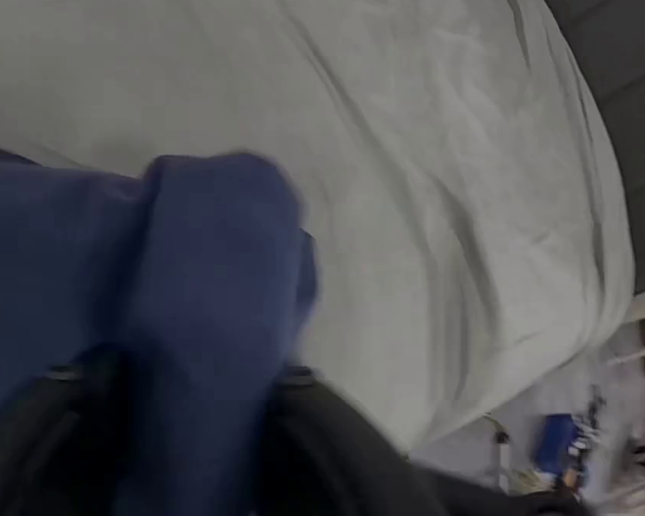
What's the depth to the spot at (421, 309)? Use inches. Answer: 12.4 inches.
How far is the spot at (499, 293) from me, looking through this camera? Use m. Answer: 0.393 meters.
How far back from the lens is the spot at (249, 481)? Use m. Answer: 0.093 meters.
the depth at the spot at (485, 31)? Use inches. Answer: 20.7 inches.
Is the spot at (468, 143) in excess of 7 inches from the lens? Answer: Yes.
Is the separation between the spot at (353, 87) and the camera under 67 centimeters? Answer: Yes.
